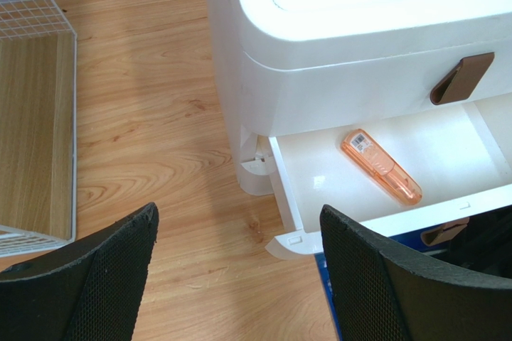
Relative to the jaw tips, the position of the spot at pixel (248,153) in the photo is higher.
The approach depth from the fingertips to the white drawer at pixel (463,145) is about 5.2 in.
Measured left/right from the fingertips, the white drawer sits 8.6 in right.
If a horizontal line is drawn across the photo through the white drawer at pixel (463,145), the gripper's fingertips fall below it.
